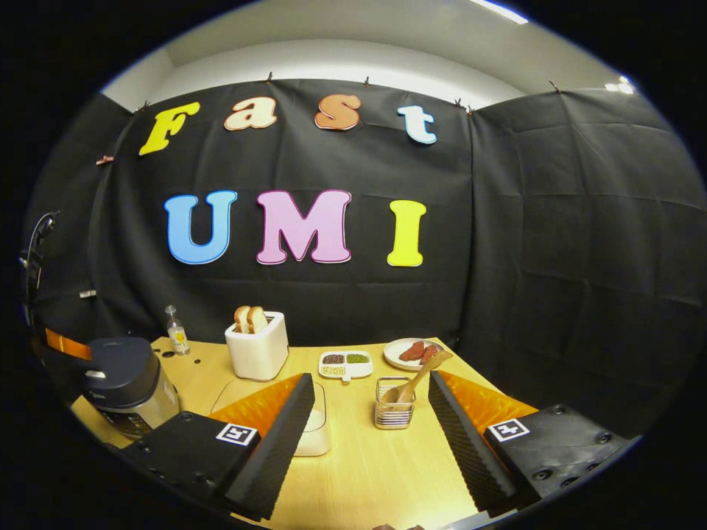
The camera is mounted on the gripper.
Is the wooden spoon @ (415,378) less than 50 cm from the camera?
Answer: Yes
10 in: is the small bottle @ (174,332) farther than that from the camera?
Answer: Yes
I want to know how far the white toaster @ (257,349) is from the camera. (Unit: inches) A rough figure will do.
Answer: About 21 in
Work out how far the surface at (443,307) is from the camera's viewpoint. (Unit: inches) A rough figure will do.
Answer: About 41 in
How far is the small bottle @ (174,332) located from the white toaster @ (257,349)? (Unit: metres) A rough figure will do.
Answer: About 0.37 m
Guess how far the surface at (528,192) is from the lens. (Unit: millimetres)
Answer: About 865 mm
